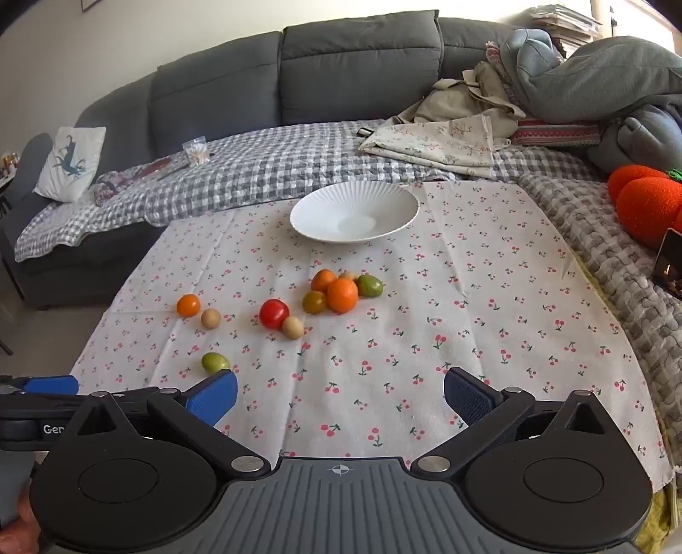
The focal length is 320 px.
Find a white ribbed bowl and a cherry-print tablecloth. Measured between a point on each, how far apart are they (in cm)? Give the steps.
White ribbed bowl: pixel (384, 200), depth ≈ 55.0 cm
Cherry-print tablecloth: pixel (469, 341), depth ≈ 33.1 cm
Offset across the image ≈ 23.0 cm
Depth offset = 55.0 - 33.1 = 21.9 cm
Total distance = √(offset across the image² + depth offset²) = √(23.0² + 21.9²) = 31.8 cm
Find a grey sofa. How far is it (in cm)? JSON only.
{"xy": [299, 73], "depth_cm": 93.2}
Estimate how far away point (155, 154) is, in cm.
109.9
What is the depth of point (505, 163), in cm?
59.5
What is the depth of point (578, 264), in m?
0.369
